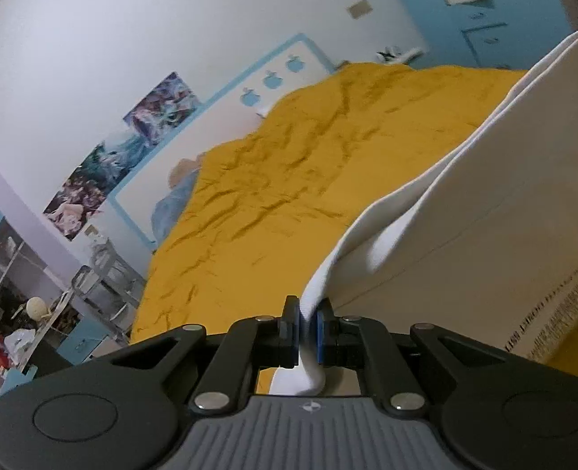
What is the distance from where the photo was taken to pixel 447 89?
84.6 centimetres

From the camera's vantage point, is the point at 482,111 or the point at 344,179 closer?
the point at 482,111

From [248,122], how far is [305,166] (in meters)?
0.884

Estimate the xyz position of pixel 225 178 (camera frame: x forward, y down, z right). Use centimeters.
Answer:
(149.8, -25.7, -29.6)

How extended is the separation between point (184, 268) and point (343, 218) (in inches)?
26.79

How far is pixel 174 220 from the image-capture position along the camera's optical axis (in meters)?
1.493

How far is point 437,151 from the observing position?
65.6 cm

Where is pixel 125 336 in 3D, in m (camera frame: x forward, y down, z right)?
(1.732, 0.598, -0.969)

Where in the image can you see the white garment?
(532, 195)

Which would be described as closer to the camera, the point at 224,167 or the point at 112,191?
the point at 224,167

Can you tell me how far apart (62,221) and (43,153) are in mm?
477

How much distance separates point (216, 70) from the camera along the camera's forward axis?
177.7cm

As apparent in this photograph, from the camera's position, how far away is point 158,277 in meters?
1.166

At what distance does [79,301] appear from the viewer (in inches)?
65.68

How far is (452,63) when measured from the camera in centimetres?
189.7

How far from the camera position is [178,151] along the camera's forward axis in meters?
1.867

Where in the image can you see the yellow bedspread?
(274, 195)

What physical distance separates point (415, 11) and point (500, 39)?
2.202 feet
